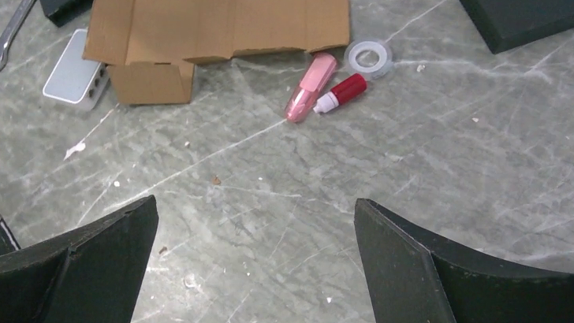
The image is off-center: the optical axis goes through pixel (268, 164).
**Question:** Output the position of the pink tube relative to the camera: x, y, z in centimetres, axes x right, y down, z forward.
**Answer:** (6.0, -10.9, 37.0)

